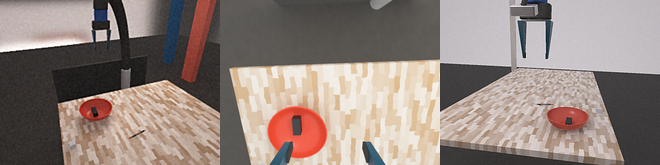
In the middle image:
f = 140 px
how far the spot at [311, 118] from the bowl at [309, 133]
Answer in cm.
5.9
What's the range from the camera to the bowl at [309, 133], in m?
0.494
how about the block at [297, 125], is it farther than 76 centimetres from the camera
no
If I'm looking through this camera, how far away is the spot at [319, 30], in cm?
97.9
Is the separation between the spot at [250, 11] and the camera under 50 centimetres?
no
